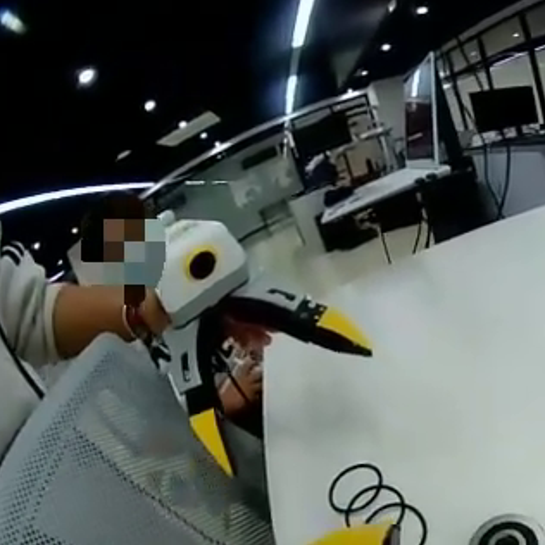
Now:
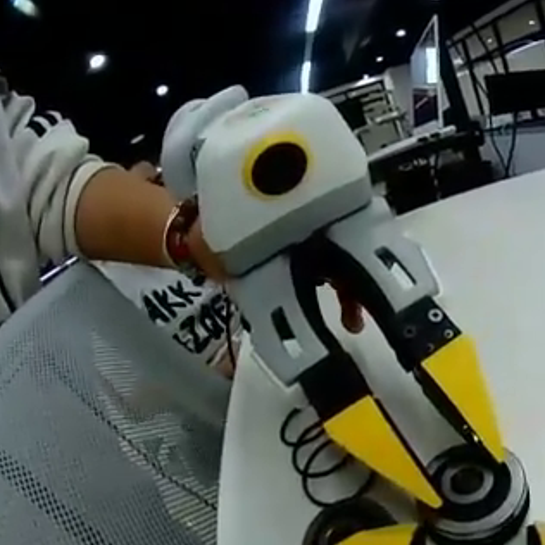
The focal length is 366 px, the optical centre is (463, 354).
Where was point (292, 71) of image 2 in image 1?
[277, 85]
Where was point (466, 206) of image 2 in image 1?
[464, 252]
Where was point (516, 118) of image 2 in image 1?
[501, 135]
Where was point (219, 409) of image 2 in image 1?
[257, 469]
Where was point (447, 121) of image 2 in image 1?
[442, 157]
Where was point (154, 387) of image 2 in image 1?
[195, 454]
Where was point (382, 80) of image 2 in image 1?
[366, 94]
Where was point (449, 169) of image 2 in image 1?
[434, 187]
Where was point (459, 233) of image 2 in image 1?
[463, 288]
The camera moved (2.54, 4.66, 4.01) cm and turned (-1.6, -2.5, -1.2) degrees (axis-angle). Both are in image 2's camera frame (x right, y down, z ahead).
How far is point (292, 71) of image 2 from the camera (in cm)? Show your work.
In image 1: (277, 85)
Lens distortion: too large to triangulate
Depth ≈ 316.4 cm
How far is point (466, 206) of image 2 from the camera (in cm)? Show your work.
In image 1: (464, 252)
Lens distortion: too large to triangulate
Depth ≈ 51.9 cm
